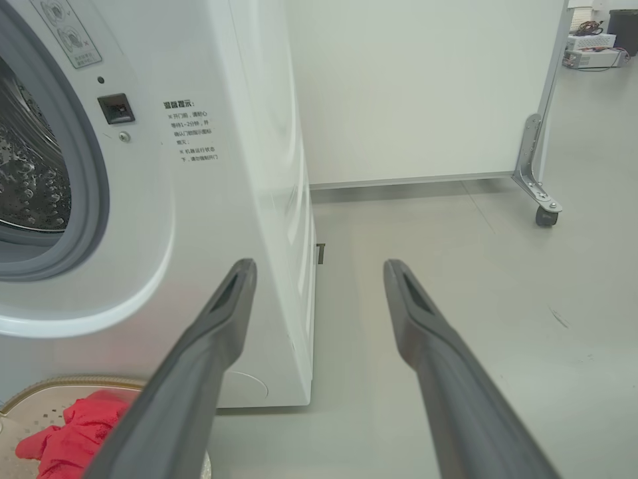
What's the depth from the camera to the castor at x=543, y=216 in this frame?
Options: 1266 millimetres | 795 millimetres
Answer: 795 millimetres
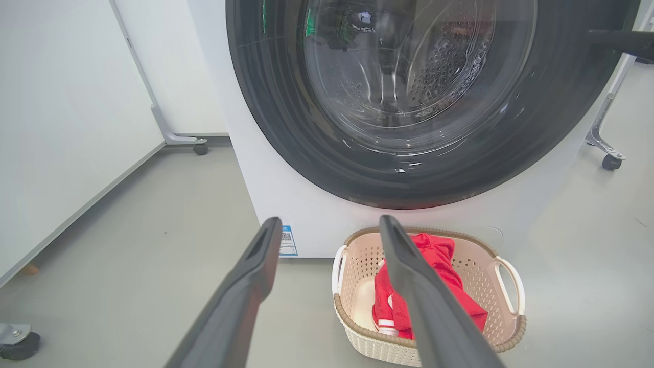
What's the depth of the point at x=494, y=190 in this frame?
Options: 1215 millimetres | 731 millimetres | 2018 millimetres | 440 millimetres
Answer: 440 millimetres
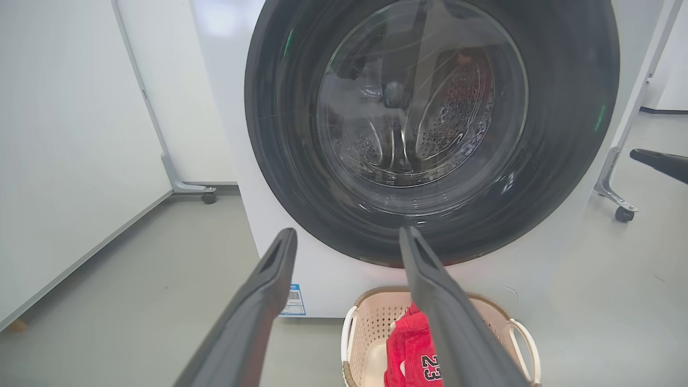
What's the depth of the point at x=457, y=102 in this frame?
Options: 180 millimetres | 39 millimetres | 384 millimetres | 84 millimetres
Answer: 384 millimetres
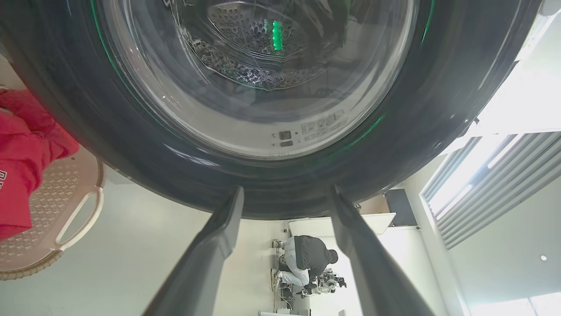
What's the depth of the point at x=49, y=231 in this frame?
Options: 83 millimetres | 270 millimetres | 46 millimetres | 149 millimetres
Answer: 270 millimetres
